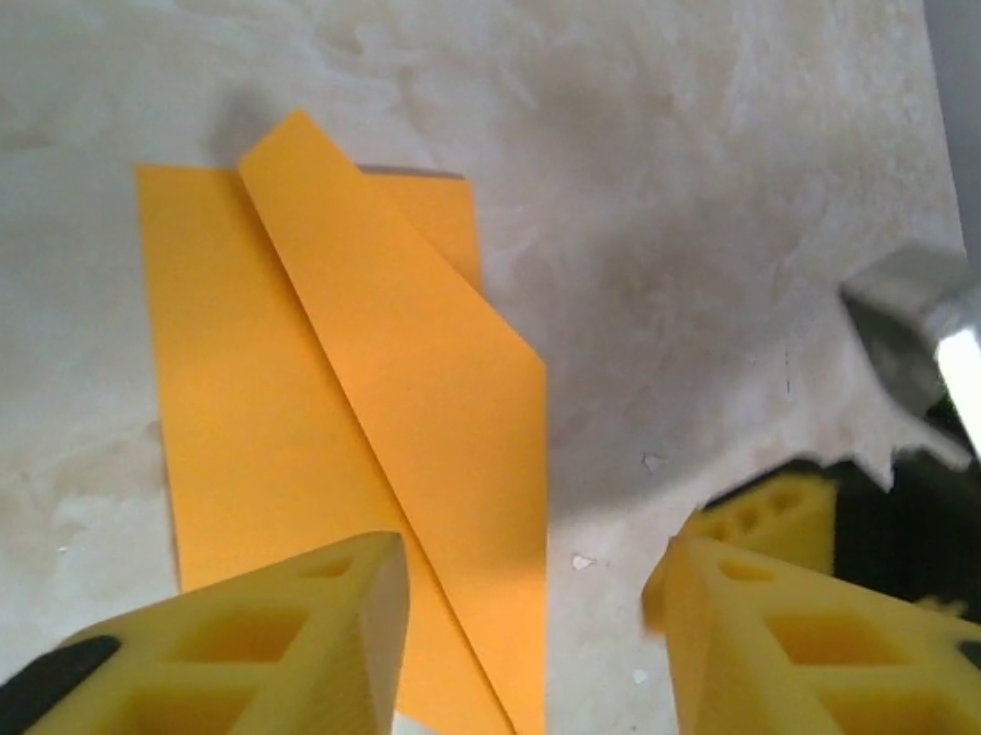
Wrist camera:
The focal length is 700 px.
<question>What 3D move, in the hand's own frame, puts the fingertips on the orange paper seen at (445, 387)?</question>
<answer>Shift 2.5 centimeters to the left, 3.0 centimeters down and 9.4 centimeters forward.</answer>
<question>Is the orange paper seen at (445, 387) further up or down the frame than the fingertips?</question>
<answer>The orange paper seen at (445, 387) is further up in the frame.</answer>
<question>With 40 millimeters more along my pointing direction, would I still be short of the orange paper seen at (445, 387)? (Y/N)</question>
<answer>Y.</answer>
